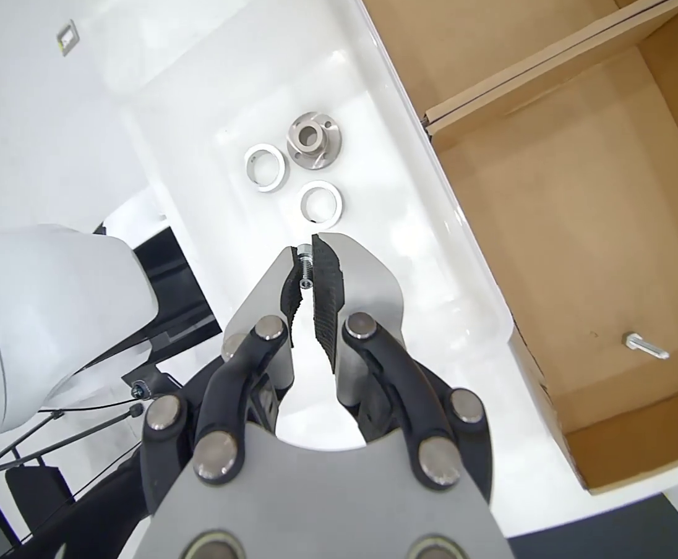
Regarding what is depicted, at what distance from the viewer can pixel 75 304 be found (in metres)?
0.321

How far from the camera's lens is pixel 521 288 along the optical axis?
277mm

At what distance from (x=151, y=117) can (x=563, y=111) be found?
15.25 inches

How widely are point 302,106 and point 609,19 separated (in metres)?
0.253

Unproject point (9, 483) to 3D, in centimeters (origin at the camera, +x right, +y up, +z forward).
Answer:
(-138.4, -86.9, 113.3)

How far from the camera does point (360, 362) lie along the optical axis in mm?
85

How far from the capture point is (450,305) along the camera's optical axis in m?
0.298

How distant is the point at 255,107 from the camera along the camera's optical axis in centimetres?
29.7

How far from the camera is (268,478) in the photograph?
0.188ft

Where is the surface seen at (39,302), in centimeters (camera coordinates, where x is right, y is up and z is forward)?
(-31.3, -2.5, 28.9)

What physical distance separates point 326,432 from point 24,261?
37.9cm

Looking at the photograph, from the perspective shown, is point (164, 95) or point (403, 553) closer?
point (403, 553)

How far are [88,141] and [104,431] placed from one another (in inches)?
55.46

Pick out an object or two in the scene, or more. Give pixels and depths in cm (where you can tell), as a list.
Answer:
- flanged metal hub (309,140): 28.1 cm
- small silver bolt (305,268)

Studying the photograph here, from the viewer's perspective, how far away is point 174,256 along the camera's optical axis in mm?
791

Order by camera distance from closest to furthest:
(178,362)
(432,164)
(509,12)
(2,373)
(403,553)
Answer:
(403,553) → (432,164) → (509,12) → (2,373) → (178,362)

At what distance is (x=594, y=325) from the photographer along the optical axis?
0.882ft

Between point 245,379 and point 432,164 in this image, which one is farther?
point 432,164
